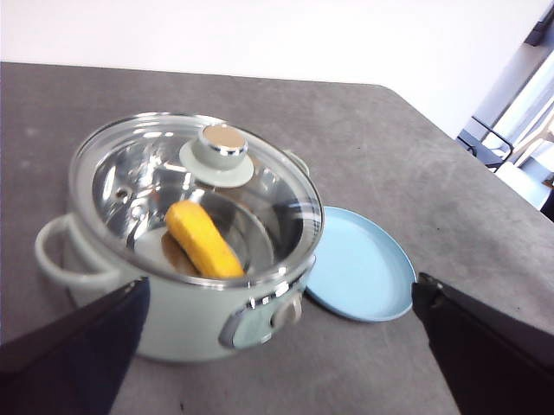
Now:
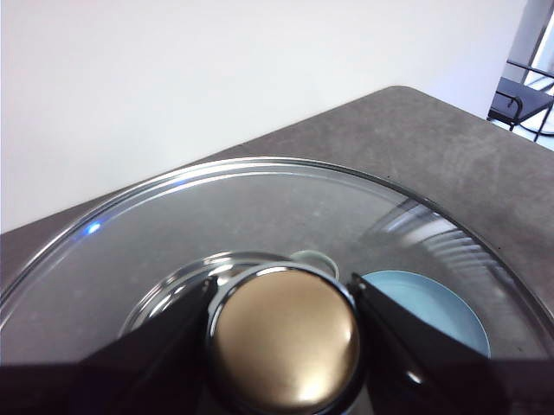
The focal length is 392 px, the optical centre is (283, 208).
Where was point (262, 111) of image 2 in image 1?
[261, 52]
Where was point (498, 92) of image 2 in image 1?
[460, 138]
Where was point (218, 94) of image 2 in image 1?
[228, 15]
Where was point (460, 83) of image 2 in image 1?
[434, 111]
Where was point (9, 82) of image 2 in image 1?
out of view
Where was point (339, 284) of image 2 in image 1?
moved
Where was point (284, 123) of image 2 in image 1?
[276, 75]
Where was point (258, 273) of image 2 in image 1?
moved
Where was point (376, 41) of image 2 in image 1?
[380, 34]
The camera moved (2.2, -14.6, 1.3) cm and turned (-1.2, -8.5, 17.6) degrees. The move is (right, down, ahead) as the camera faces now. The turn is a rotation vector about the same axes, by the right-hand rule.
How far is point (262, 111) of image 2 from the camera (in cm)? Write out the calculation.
Same point in image 1: (261, 52)
Lens distortion: small
With the camera's turn undone = (261, 52) rotated by (1.2, 8.5, -17.6) degrees = (271, 49)
Shift in y = 49 − 111 = -62 px
Pixels from centre = 49 − 208 = -159 px
Depth = (focal length × move down − pixels from centre × move ahead) / shift = (392 × (-14.6) − (-159) × 1.3) / (-62) = (-5723.2 − (-206.7)) / (-62) = -5516.5 / (-62) = 89.0 cm
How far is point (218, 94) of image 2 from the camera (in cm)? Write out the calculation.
Same point in image 1: (228, 15)
Lens distortion: small
With the camera's turn undone = (228, 15) rotated by (1.2, 8.5, -17.6) degrees = (229, 26)
Shift in y = 26 − 94 = -68 px
Pixels from centre = 26 − 208 = -182 px
Depth = (focal length × move down − pixels from centre × move ahead) / shift = (392 × (-14.6) − (-182) × 1.3) / (-68) = (-5723.2 − (-236.6)) / (-68) = -5486.6 / (-68) = 80.7 cm
